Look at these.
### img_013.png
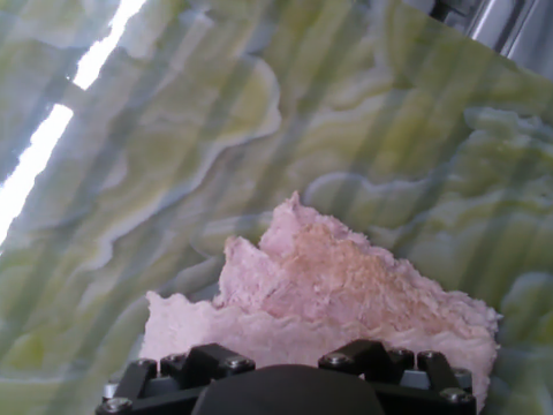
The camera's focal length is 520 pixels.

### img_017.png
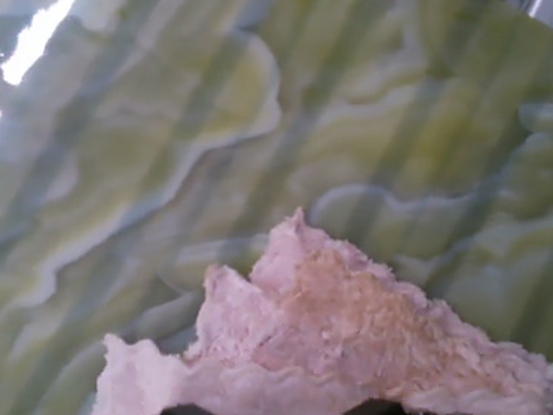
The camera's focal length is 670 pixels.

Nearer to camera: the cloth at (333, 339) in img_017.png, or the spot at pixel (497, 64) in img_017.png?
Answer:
the cloth at (333, 339) in img_017.png
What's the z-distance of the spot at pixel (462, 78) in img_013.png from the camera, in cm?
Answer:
28.0 cm
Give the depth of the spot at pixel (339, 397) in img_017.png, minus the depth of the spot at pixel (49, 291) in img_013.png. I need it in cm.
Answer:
-5.4 cm
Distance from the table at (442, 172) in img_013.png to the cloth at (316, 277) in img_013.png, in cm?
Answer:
9.2 cm
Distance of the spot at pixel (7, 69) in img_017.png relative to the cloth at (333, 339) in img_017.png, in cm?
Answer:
16.6 cm
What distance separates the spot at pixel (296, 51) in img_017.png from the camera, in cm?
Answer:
27.7 cm
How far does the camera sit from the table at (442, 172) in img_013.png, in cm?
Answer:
27.7 cm
